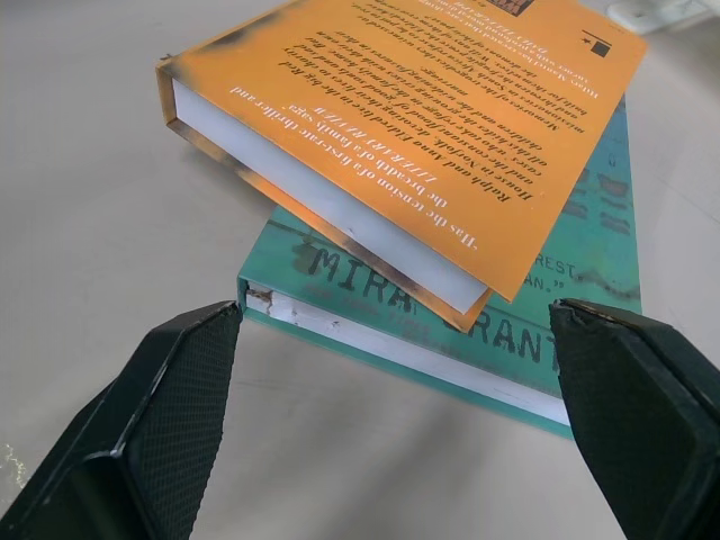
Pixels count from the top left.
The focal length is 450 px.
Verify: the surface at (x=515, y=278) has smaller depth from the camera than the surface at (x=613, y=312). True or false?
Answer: False
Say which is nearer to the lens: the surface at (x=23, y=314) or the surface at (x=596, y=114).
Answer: The surface at (x=23, y=314)
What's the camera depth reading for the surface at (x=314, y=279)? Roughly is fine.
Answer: 17 centimetres
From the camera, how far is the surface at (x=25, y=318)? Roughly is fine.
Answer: 16 centimetres
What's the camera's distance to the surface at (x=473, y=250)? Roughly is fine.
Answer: 15 centimetres
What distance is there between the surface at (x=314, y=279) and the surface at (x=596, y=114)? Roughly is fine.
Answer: 16 centimetres
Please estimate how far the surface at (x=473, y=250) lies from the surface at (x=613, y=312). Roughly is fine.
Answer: 7 centimetres
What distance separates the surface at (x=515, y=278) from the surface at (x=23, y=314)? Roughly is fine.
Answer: 18 centimetres
